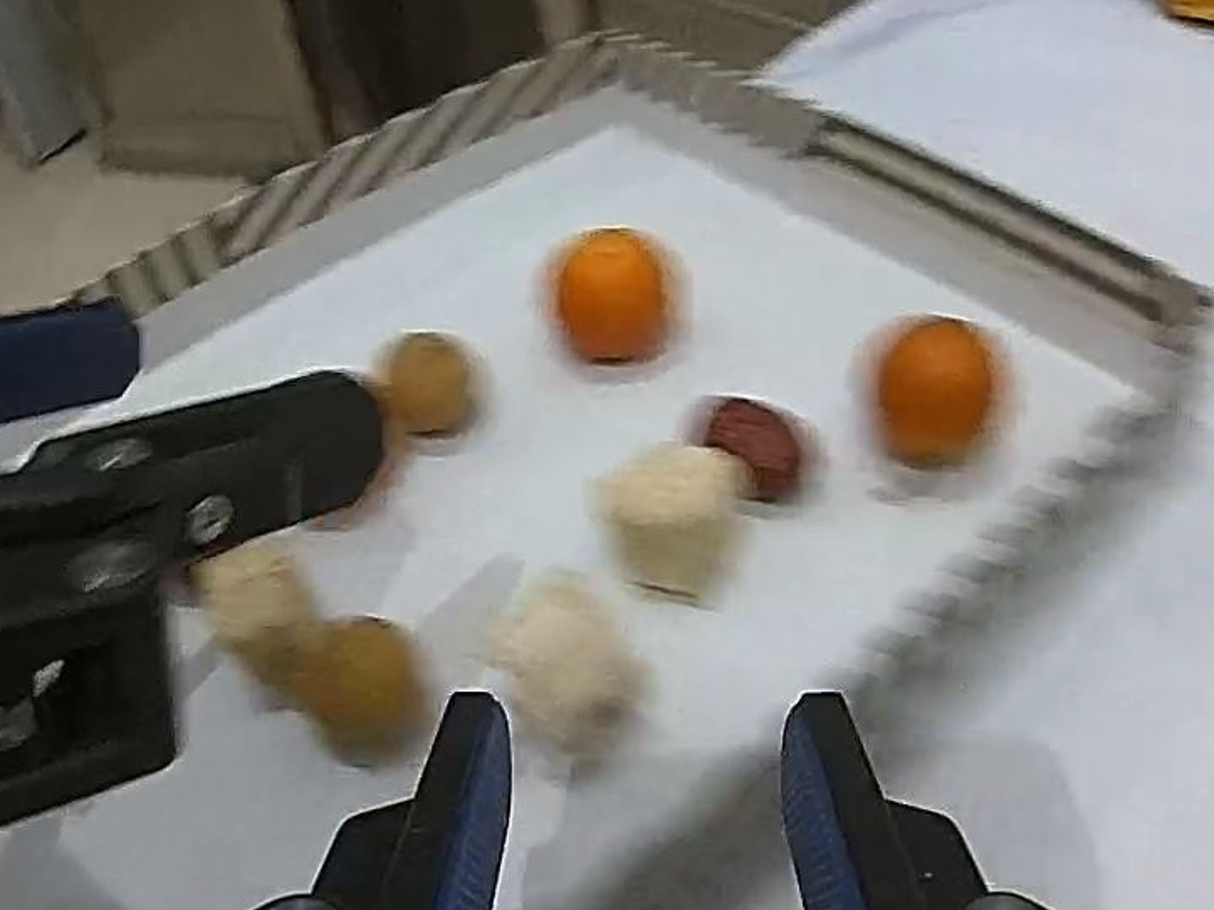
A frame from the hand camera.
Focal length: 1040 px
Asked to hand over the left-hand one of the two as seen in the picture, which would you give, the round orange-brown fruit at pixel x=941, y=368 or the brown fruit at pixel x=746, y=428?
the brown fruit

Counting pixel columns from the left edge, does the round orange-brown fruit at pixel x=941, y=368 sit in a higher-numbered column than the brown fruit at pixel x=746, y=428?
yes

